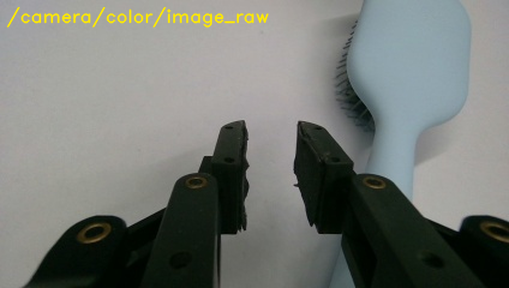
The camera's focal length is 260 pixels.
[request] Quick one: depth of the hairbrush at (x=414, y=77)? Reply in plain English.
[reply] 0.144m.
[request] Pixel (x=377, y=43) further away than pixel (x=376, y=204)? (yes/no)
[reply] Yes.
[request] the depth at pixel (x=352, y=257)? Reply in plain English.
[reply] 0.074m or so.
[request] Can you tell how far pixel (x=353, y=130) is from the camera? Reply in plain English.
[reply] Around 0.166m.
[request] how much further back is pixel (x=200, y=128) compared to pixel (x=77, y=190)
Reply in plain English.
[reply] by 0.025m
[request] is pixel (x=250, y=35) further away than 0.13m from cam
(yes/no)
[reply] Yes.
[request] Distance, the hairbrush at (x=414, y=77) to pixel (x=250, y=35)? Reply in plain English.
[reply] It's about 0.113m.
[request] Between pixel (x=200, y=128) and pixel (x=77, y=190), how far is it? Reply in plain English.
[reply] They're about 0.068m apart.
